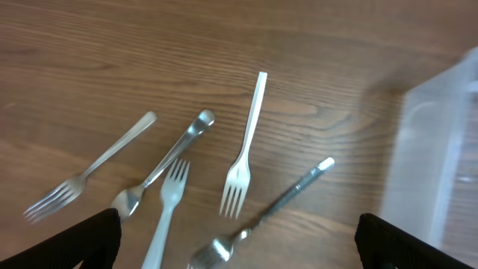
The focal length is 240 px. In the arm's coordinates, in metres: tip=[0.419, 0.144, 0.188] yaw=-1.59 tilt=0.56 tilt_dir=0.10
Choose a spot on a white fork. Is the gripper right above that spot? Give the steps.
White fork: pixel (237, 179)
Spot straight below the gripper: (250, 179)
Gap right in the picture: about -0.014 m
Gap up in the picture: about 0.000 m
Picture right, in the arm's axes = (cos(yaw), sin(yaw)) = (cos(-1.59), sin(-1.59)) = (-0.019, -1.000)
Picture up, in the arm's axes = (-sin(yaw), cos(yaw)) = (1.000, -0.019)
Move = gap right * picture right + gap up * picture up = -0.014 * (-0.019, -1.000) + 0.000 * (1.000, -0.019) = (0.000, 0.014) m
Target = tip + move = (0.419, 0.144) + (0.000, 0.014) = (0.419, 0.158) m
Length of the move = sqrt(0.000^2 + 0.014^2) = 0.014 m
Lined up (within 0.02 m)? 0.014 < 0.02, so yes
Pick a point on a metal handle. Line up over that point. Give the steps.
Metal handle: pixel (203, 122)
Spot straight below the gripper: (250, 179)
Gap right in the picture: about -0.055 m
Gap up in the picture: about 0.067 m
Picture right, in the arm's axes = (cos(yaw), sin(yaw)) = (cos(-1.59), sin(-1.59)) = (-0.019, -1.000)
Picture up, in the arm's axes = (-sin(yaw), cos(yaw)) = (1.000, -0.019)
Move = gap right * picture right + gap up * picture up = -0.055 * (-0.019, -1.000) + 0.067 * (1.000, -0.019) = (0.068, 0.054) m
Target = tip + move = (0.419, 0.144) + (0.068, 0.054) = (0.487, 0.198) m
Length of the move = sqrt(0.068^2 + 0.054^2) = 0.087 m
Already lined up (within 0.02 m)? 0.087 >= 0.02, so no
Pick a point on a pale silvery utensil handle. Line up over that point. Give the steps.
Pale silvery utensil handle: pixel (148, 119)
Spot straight below the gripper: (250, 179)
Gap right in the picture: about -0.124 m
Gap up in the picture: about 0.071 m
Picture right, in the arm's axes = (cos(yaw), sin(yaw)) = (cos(-1.59), sin(-1.59)) = (-0.019, -1.000)
Picture up, in the arm's axes = (-sin(yaw), cos(yaw)) = (1.000, -0.019)
Move = gap right * picture right + gap up * picture up = -0.124 * (-0.019, -1.000) + 0.071 * (1.000, -0.019) = (0.073, 0.123) m
Target = tip + move = (0.419, 0.144) + (0.073, 0.123) = (0.492, 0.267) m
Length of the move = sqrt(0.073^2 + 0.123^2) = 0.143 m
Already lined up (within 0.02 m)? 0.143 >= 0.02, so no
